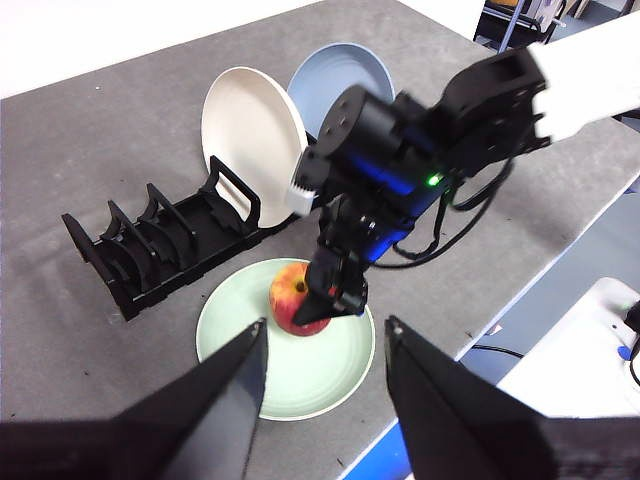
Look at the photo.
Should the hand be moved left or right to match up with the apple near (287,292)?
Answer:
From what I can see, left.
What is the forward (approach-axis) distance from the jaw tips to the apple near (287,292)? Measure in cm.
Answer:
32.1 centimeters along the approach axis.
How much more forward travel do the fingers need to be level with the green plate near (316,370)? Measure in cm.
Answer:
About 30.8 centimeters, forward only.
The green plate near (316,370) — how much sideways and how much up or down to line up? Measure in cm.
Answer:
About 1.2 centimeters to the left and 24.1 centimeters down.
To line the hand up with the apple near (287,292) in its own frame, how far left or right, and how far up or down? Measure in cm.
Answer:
To line the gripper up with the apple near (287,292) in its own frame, it should move 4.3 centimeters to the left and 15.1 centimeters down.
